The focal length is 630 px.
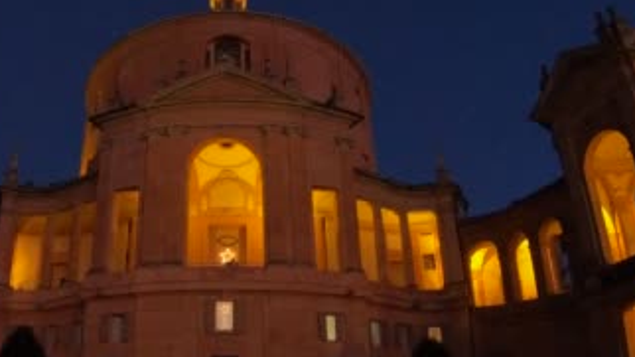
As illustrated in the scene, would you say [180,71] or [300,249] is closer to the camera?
[300,249]

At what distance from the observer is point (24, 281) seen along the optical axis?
4066cm

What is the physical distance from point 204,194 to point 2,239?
13232mm

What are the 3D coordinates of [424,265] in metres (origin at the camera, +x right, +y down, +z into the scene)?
(7.61, 6.33, 47.12)

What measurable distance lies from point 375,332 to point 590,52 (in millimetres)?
17662

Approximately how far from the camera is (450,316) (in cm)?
3929

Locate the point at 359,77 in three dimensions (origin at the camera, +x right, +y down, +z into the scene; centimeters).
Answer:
(309, -775, 5150)

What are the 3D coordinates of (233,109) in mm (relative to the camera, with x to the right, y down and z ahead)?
(-4785, -3879, 35965)

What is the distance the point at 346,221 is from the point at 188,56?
17399mm

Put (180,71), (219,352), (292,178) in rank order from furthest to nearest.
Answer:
1. (180,71)
2. (292,178)
3. (219,352)

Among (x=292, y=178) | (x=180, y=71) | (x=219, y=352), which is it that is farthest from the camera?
(x=180, y=71)

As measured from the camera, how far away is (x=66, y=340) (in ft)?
109

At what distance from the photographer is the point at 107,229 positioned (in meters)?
32.9

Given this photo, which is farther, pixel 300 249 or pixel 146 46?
pixel 146 46

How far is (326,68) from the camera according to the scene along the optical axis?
156 ft

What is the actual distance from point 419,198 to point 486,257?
754cm

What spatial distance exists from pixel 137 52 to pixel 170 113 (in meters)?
12.6

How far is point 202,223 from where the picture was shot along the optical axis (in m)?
39.8

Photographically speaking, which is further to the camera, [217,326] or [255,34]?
[255,34]

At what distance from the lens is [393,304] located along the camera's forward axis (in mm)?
37098

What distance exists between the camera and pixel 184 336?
29424 millimetres

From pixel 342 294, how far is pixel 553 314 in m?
14.5

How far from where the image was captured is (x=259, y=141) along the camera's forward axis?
3551cm
